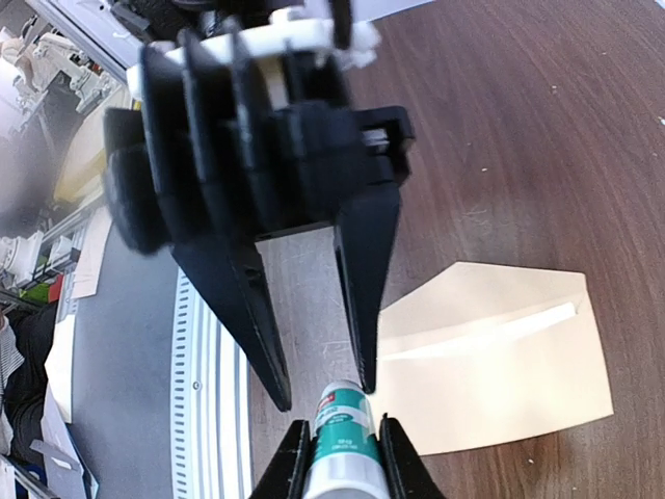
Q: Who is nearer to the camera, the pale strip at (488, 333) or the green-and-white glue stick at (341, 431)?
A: The green-and-white glue stick.
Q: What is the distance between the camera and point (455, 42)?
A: 17 inches.
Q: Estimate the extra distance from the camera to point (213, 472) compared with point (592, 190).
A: 2 inches.
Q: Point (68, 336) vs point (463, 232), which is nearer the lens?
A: Point (463, 232).
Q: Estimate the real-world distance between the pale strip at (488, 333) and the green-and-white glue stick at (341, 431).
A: 9 inches.
